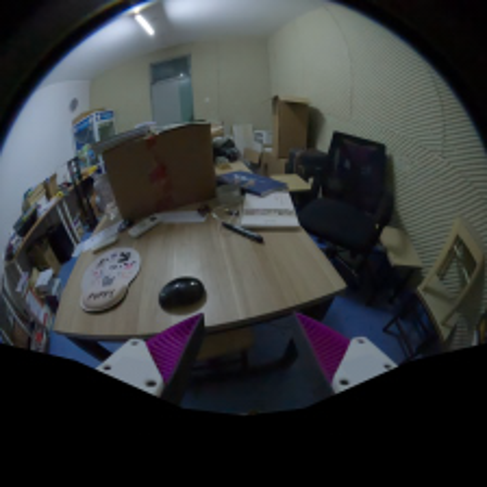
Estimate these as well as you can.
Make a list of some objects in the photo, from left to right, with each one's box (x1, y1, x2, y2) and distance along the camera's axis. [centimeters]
- white mouse pad: [80, 248, 141, 311]; 41.0 cm
- brown cardboard box: [104, 124, 215, 222]; 63.1 cm
- white remote control: [128, 215, 159, 237]; 62.1 cm
- black computer mouse: [159, 276, 207, 309]; 37.1 cm
- blue book: [217, 172, 287, 196]; 80.3 cm
- white notebook: [241, 191, 300, 228]; 62.9 cm
- brown cardboard box: [244, 148, 261, 165]; 307.7 cm
- brown cardboard box: [261, 152, 287, 176]; 244.2 cm
- brown cardboard box: [272, 96, 309, 159]; 182.0 cm
- black office chair: [298, 133, 394, 280]; 120.8 cm

